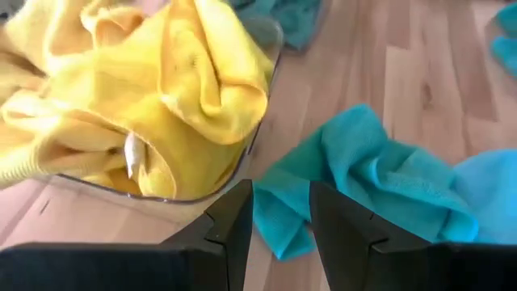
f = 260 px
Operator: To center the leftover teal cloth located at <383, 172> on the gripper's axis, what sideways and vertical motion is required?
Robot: right 9.6 centimeters, down 4.2 centimeters
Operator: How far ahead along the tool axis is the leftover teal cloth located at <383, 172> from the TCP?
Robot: 11.0 centimeters
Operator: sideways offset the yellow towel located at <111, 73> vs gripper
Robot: left 9.2 centimeters
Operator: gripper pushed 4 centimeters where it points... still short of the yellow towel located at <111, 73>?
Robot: yes
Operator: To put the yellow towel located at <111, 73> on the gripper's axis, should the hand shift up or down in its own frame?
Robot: up
